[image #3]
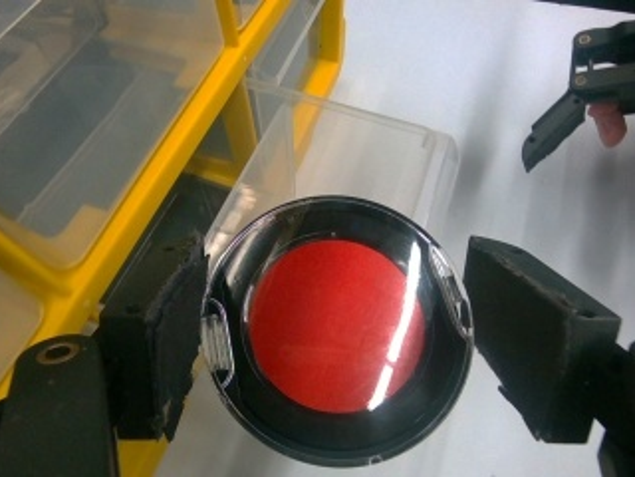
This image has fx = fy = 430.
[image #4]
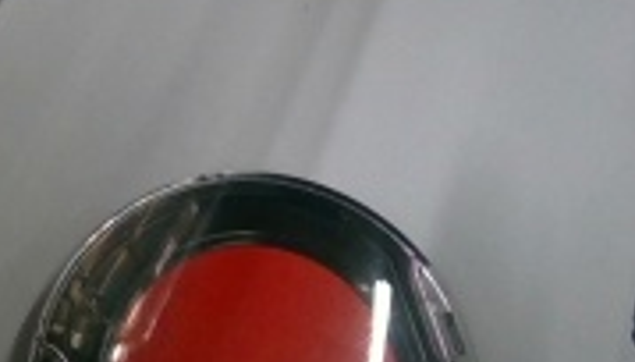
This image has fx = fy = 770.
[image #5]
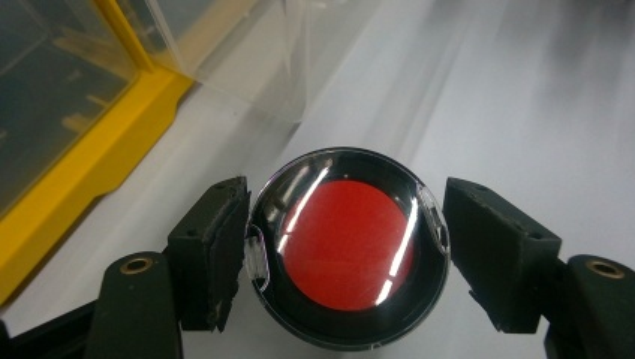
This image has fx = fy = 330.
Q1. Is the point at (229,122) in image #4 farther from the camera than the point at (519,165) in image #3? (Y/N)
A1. N.

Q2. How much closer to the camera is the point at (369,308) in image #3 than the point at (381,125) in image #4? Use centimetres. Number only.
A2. 5.4

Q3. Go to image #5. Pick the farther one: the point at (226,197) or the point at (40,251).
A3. point at (40,251)

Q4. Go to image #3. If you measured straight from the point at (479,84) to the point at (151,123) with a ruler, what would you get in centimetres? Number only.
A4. 27.7

